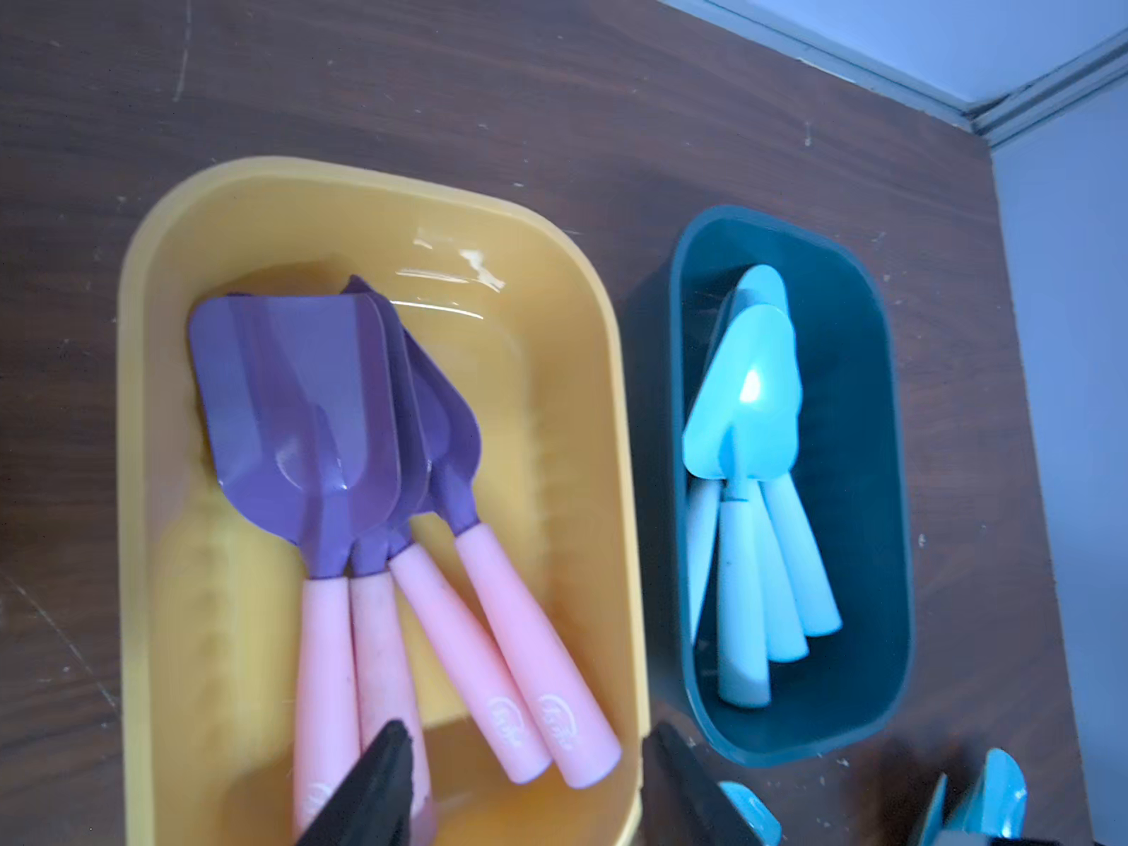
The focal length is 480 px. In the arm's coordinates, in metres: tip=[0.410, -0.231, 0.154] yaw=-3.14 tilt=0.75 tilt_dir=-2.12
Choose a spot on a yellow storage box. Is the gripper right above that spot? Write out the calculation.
Yellow storage box: pixel (153, 366)
Going straight down, the gripper lands at: (399, 610)
Error right in the picture ≈ -0.084 m
Error up in the picture ≈ 0.078 m
Picture right, in the arm's axes = (cos(yaw), sin(yaw)) = (cos(-3.14), sin(-3.14)) = (-1.000, -0.002)
Picture up, in the arm's axes = (-sin(yaw), cos(yaw)) = (0.002, -1.000)
Move = error right · picture right + error up · picture up = -0.084 · (-1.000, -0.002) + 0.078 · (0.002, -1.000) = (0.084, -0.078) m
New position = tip + move = (0.410, -0.231) + (0.084, -0.078) = (0.494, -0.309) m
Distance to move = √(0.084² + (-0.078)²) = 0.115 m
Lined up (within 0.02 m)? 0.115 ≥ 0.02, so no
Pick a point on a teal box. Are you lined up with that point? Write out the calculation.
Teal box: pixel (871, 515)
Going straight down, the gripper lands at: (399, 610)
Error right in the picture ≈ 0.283 m
Error up in the picture ≈ 0.038 m
Picture right, in the arm's axes = (cos(yaw), sin(yaw)) = (cos(-3.14), sin(-3.14)) = (-1.000, -0.002)
Picture up, in the arm's axes = (-sin(yaw), cos(yaw)) = (0.002, -1.000)
Move = error right · picture right + error up · picture up = 0.283 · (-1.000, -0.002) + 0.038 · (0.002, -1.000) = (-0.283, -0.039) m
New position = tip + move = (0.410, -0.231) + (-0.283, -0.039) = (0.127, -0.270) m
Distance to move = √((-0.283)² + (-0.039)²) = 0.286 m
Lined up (within 0.02 m)? 0.286 ≥ 0.02, so no
